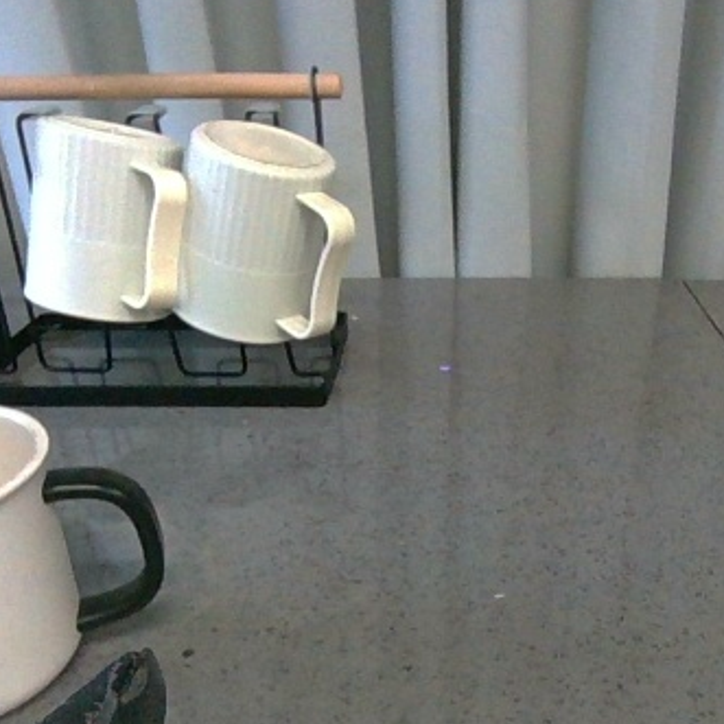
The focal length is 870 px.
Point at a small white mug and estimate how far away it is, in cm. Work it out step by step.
Pixel: (108, 187)
Opposite edges: (100, 319), (112, 123)
Size in pixels = √((112 - 100)² + (319 - 123)²) = 196 px
True size ≈ 10.1 cm
Distance from the camera = focal length × true size / size in pixels = 870 × 10.1 / 196 = 44.8 cm
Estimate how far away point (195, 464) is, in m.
0.454
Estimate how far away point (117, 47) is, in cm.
67.1
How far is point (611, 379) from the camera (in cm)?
55.0
